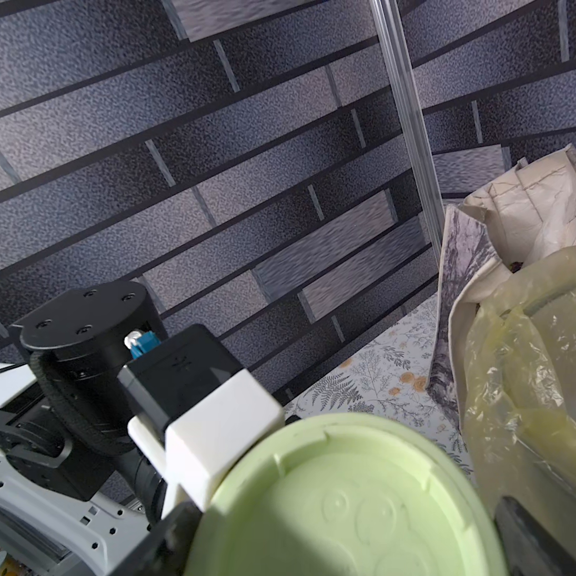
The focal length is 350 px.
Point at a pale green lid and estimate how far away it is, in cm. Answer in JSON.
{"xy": [345, 533], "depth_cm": 8.1}
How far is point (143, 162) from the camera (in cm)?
57.5
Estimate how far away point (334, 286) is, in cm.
81.8
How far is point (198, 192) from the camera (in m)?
0.626
